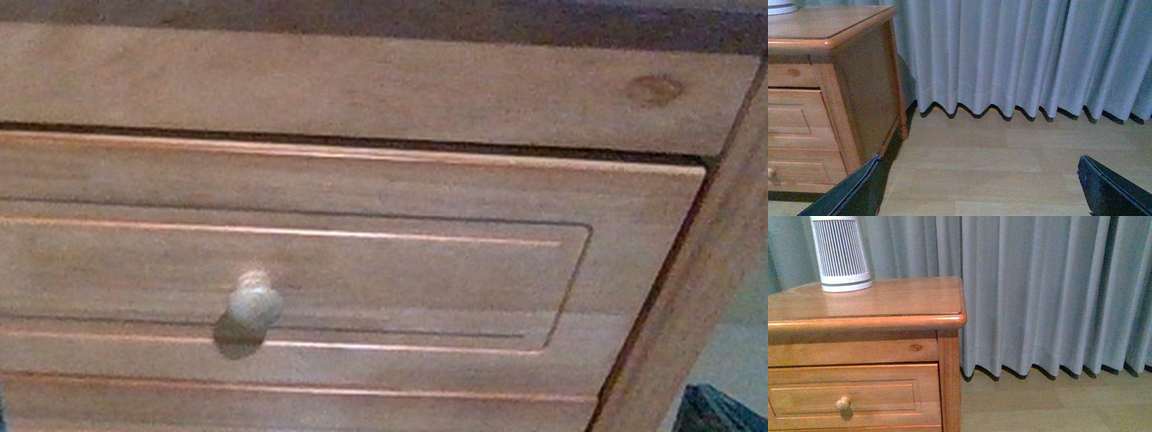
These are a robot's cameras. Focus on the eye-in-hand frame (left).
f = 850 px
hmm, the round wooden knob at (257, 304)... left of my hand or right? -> left
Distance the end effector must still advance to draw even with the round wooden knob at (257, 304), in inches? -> 9.2 in
